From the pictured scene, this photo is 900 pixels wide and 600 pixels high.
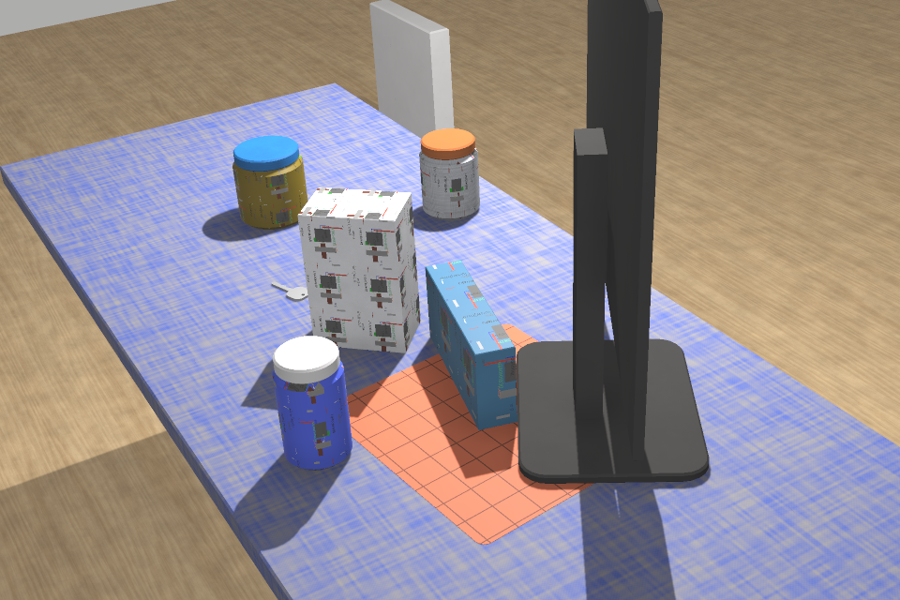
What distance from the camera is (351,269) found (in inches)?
47.28

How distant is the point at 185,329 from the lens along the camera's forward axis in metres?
1.304

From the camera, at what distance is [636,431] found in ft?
2.705

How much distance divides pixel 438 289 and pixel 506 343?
12.3 centimetres

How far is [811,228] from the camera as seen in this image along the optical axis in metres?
3.232

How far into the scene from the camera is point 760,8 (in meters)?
4.881

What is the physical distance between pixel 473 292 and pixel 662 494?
277 mm

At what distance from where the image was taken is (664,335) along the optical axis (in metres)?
1.246

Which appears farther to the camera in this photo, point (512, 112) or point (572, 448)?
point (512, 112)

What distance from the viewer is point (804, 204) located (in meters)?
3.354

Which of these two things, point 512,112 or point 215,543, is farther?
point 512,112

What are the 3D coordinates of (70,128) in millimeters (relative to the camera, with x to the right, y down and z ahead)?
(-1324, -597, 4128)

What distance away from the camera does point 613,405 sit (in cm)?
112.6

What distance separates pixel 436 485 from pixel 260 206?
0.557 m

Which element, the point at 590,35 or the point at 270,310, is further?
the point at 270,310

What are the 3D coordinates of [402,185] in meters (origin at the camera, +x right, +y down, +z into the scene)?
(-0.064, -0.155, 1.594)

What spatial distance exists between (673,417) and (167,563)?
1398 millimetres
